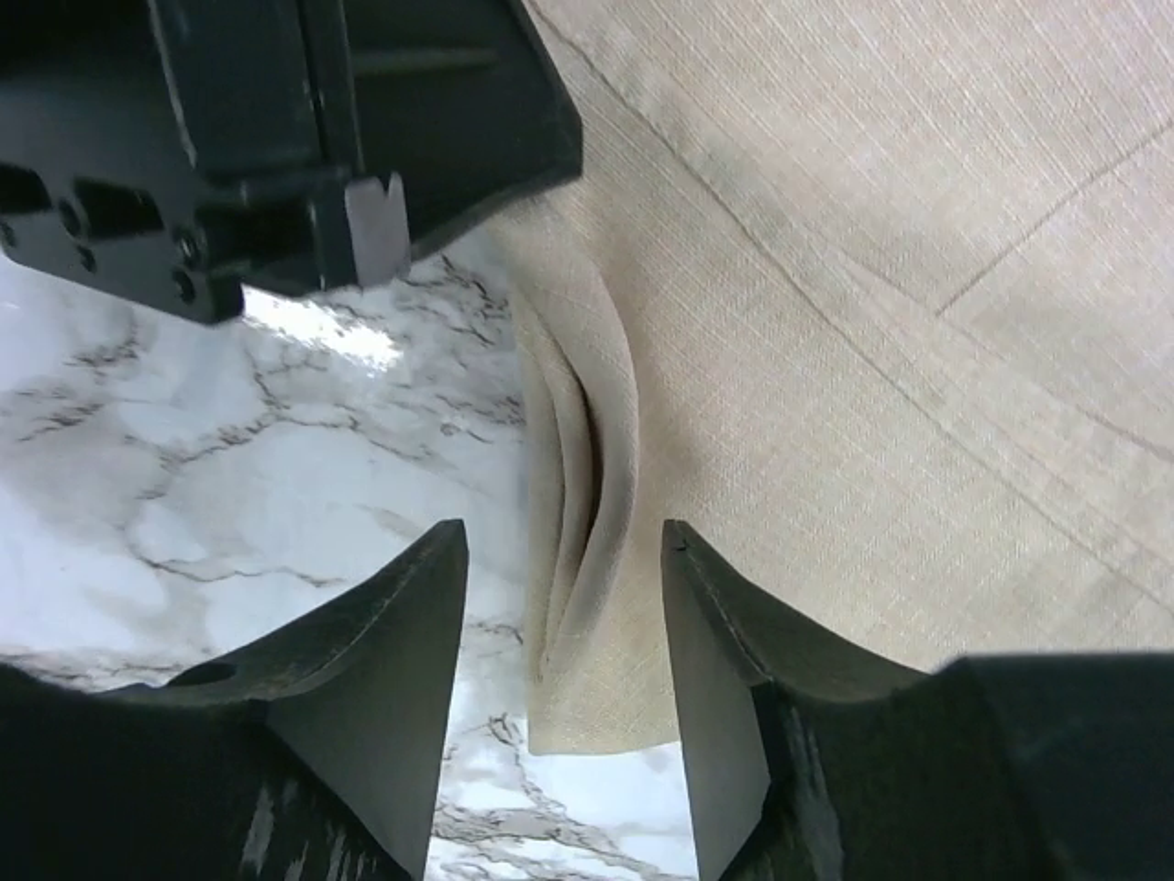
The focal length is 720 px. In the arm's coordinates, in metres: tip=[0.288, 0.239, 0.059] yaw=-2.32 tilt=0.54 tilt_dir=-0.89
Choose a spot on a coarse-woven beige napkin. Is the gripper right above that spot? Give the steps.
Coarse-woven beige napkin: pixel (846, 301)
Spot straight below the gripper: (555, 469)
Offset right in the image ~ 0.075 m
Offset up in the image ~ 0.041 m
Image right, in the arm's axes = (cos(yaw), sin(yaw)) = (cos(-2.32), sin(-2.32)) = (-0.681, -0.732)
Image up, in the arm's axes = (-sin(yaw), cos(yaw)) = (0.732, -0.681)
Move = offset right * image right + offset up * image up = 0.075 * (-0.681, -0.732) + 0.041 * (0.732, -0.681) = (-0.021, -0.083) m
Goal = tip + move = (0.288, 0.239) + (-0.021, -0.083) = (0.267, 0.156) m
Distance to move = sqrt((-0.021)**2 + (-0.083)**2) = 0.086 m
Lined up (within 0.02 m)? 0.086 >= 0.02, so no
